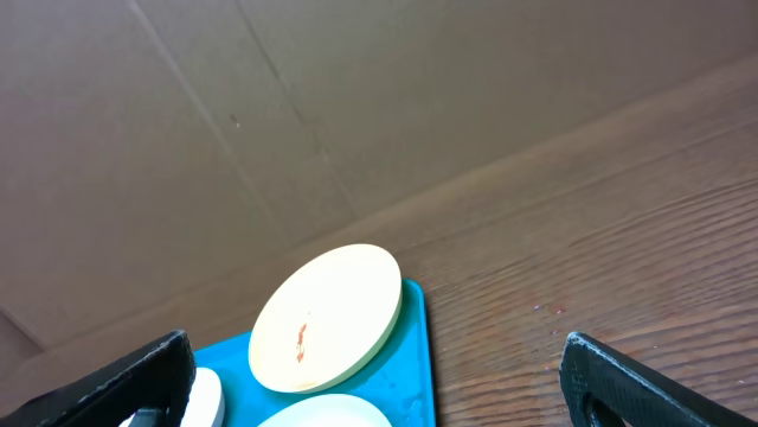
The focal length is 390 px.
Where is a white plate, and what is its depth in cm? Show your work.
Position in the image: (327, 318)
Endpoints: (262, 385), (391, 256)
Apparent span = √((391 − 262)² + (385 − 256)²) = 182 px
Physical span ≈ 18.4 cm
Distance = focal length × physical span / apparent span = 390 × 18.4 / 182 = 39.4 cm
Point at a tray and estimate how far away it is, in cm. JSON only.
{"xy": [393, 383], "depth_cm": 32.1}
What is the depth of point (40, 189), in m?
0.683
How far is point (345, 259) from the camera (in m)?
0.480
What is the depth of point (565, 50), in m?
0.527
